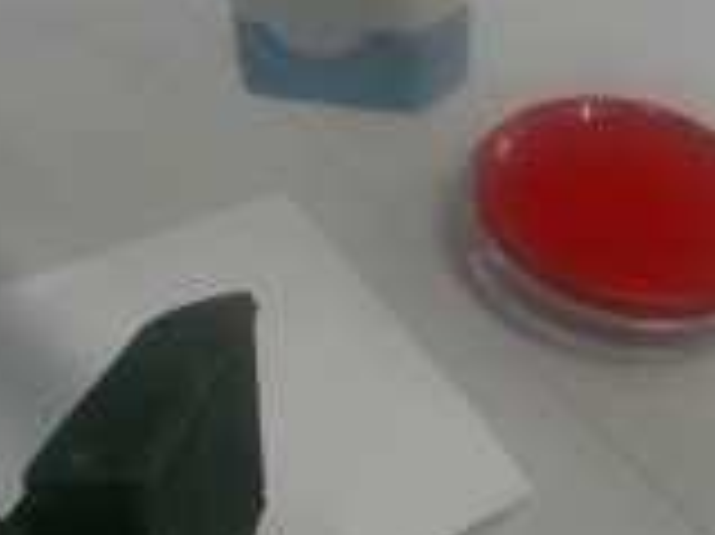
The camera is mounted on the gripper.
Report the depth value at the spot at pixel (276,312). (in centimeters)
21.7
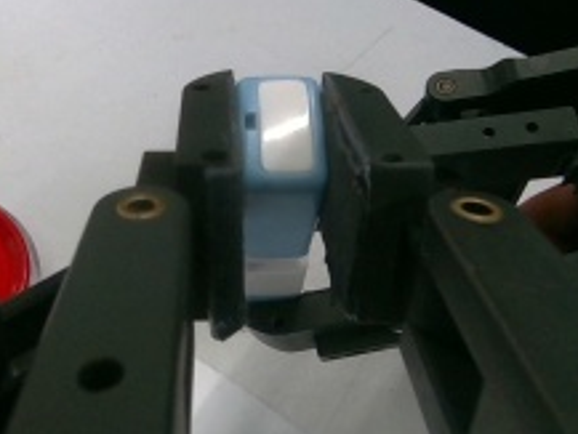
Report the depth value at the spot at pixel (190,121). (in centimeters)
9.8
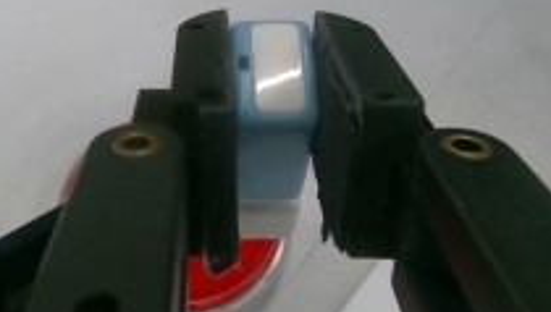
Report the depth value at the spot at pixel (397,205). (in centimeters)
9.0
